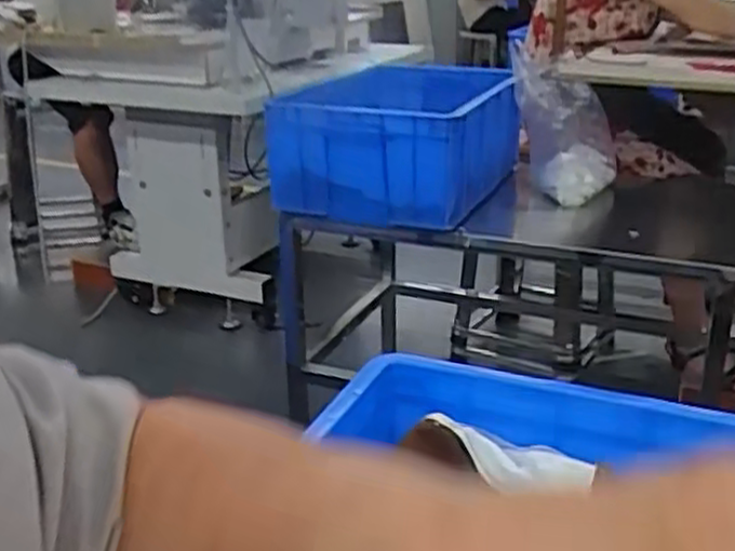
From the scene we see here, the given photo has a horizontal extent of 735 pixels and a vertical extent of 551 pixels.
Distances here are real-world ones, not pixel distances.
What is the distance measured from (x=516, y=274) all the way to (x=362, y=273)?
21.67 inches

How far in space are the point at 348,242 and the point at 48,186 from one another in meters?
0.925

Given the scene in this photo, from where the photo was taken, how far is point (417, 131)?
129.6 cm

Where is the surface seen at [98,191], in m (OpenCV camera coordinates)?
(-0.753, -0.236, 2.405)

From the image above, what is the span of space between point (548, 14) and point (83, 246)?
1538 millimetres

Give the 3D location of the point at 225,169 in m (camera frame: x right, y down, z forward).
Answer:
(-0.345, -0.259, 2.067)

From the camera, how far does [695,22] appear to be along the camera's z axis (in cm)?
144.7

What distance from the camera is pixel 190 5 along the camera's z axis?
205.3 centimetres

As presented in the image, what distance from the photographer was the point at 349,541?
20.8cm

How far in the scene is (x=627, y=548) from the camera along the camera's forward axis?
6.56 inches

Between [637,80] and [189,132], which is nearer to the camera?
[637,80]

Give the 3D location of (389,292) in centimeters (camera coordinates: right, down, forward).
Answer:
(5.4, 4.0, 201.6)

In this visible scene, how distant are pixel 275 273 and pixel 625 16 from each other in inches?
43.09

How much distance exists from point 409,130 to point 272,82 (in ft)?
2.092

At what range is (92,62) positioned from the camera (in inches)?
71.29

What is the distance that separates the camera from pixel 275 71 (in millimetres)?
1858

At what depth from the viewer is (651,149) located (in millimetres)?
1700

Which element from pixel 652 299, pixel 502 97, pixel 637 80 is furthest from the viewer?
pixel 652 299

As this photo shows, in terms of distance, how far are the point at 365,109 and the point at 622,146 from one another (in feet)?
2.363

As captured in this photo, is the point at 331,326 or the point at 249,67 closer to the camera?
the point at 249,67

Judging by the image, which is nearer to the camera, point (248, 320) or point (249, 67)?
point (249, 67)

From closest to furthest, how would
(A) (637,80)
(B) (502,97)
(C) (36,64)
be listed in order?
(A) (637,80) < (B) (502,97) < (C) (36,64)

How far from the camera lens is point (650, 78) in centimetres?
128.3
